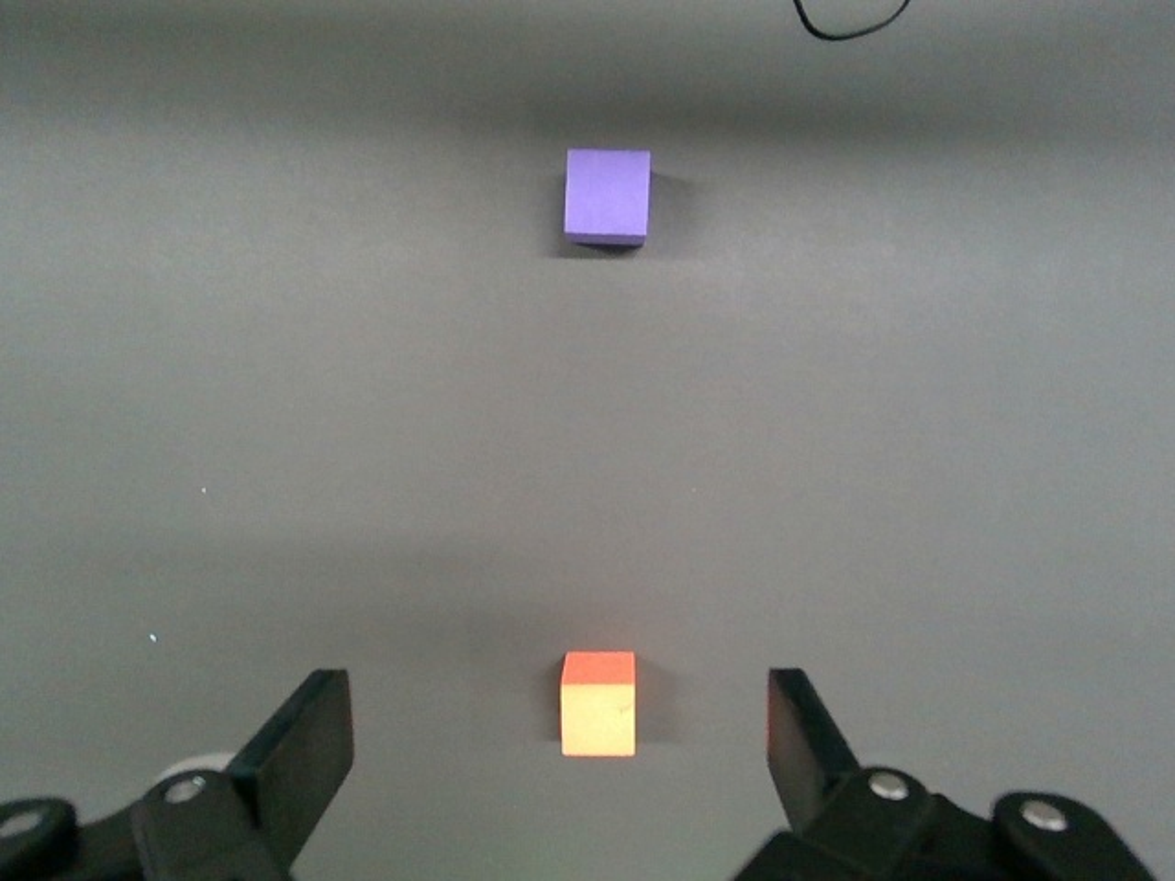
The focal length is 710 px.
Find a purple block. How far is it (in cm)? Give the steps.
Pixel: (608, 193)
Edges: (565, 195), (651, 200)
Apparent size = √((651 − 565)² + (200 − 195)²) = 86 px
Real size ≈ 6.3 cm
Distance = focal length × real size ÷ apparent size = 710 × 6.3 ÷ 86 = 52.0 cm
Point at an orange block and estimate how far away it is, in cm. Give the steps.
Pixel: (597, 703)
Edges: (597, 652), (597, 757)
Apparent size = 757 − 652 = 105 px
Real size ≈ 8.4 cm
Distance = focal length × real size ÷ apparent size = 710 × 8.4 ÷ 105 = 56.8 cm
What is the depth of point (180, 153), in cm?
58.4
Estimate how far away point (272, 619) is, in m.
0.636
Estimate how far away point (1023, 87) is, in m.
0.553
